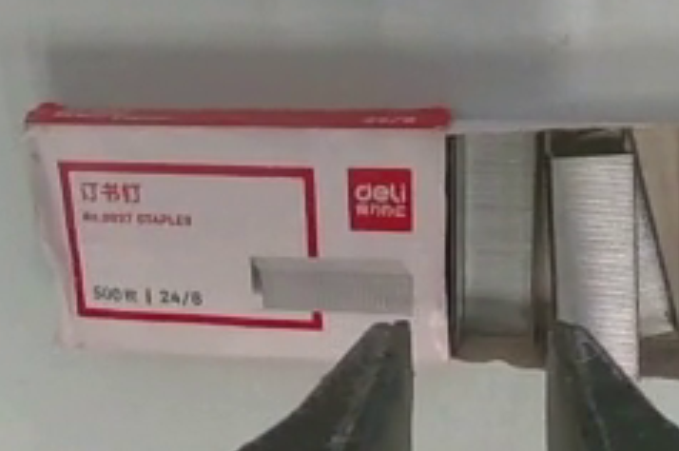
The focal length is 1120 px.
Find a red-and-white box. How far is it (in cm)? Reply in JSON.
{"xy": [209, 232], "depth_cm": 17.3}
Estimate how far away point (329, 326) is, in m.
0.175
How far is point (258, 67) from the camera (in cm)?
17.7
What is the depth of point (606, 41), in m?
0.168
